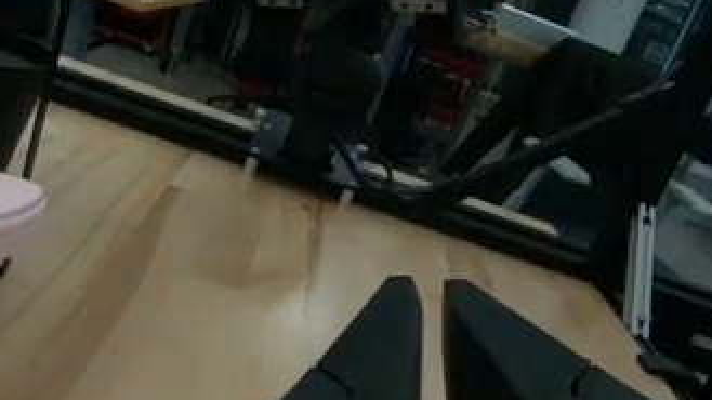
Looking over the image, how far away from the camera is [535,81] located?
2.336 m

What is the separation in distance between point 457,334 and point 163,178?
2.008 feet

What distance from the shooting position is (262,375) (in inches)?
17.31

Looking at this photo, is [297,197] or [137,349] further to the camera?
[297,197]

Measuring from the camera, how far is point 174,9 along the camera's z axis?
227.5 cm

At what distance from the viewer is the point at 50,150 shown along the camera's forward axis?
0.633m

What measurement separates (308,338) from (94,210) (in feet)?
0.670

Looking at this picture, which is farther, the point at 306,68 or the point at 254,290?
the point at 306,68

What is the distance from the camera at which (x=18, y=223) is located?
0.353m

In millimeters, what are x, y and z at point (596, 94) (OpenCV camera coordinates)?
(787, -348, 2279)

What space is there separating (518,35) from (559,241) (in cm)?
181.7

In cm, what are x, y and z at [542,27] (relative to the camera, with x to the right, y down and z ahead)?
(66.2, -61.6, 247.7)

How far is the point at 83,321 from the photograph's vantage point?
0.422 m

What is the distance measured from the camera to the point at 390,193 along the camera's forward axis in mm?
793

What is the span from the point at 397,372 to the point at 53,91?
76.0cm

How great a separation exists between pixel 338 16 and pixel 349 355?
52.0cm

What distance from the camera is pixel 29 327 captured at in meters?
0.398

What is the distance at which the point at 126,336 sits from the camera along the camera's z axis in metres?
0.424

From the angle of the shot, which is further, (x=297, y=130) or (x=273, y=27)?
(x=297, y=130)

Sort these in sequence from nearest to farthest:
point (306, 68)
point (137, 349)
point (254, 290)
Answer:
point (137, 349) → point (254, 290) → point (306, 68)

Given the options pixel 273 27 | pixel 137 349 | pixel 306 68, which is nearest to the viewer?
pixel 137 349

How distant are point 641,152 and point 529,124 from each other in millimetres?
1632

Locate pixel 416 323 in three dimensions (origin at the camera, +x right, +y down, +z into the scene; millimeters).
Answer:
(8, 15, 88)
